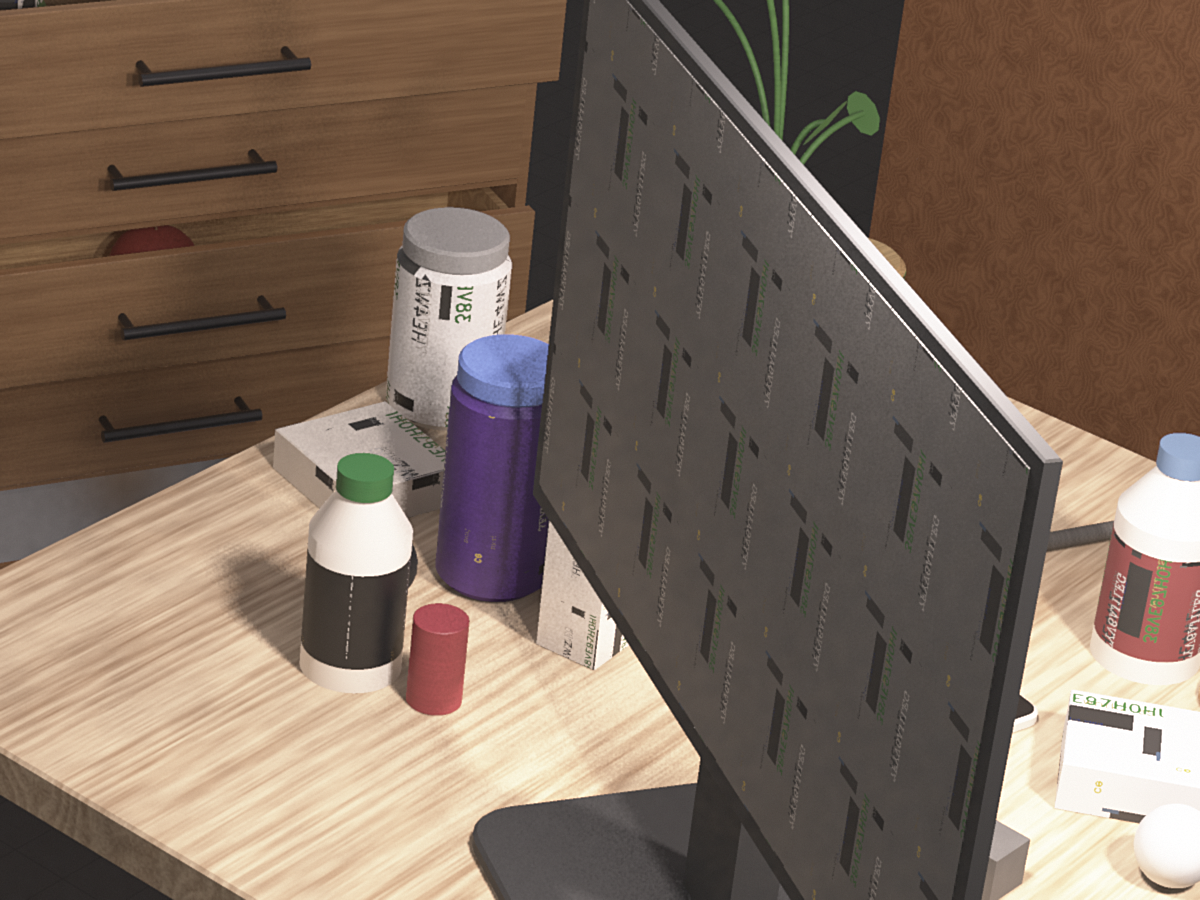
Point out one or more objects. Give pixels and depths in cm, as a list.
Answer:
- box (362, 432): 214.1 cm
- jar (443, 305): 215.8 cm

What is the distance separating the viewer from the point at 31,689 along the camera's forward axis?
1925mm

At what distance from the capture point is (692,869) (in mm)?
1802

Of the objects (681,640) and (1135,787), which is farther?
(1135,787)

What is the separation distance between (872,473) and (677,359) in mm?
222

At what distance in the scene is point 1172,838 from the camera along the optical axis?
6.057 ft

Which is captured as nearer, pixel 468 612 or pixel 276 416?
pixel 468 612

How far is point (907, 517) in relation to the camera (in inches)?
59.16

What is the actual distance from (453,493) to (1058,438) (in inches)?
17.67

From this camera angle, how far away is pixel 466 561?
6.656ft

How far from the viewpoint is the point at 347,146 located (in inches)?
126.87

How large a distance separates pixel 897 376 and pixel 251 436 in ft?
6.181

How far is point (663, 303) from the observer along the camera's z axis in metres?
1.743

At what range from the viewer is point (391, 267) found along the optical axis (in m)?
3.258

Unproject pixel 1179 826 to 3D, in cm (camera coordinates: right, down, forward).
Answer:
(29.3, 19.1, 184.8)

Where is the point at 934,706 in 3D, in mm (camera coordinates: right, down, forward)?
(137, 105, 1494)

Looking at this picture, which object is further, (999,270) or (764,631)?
(999,270)

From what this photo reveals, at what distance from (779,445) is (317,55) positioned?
154.0cm
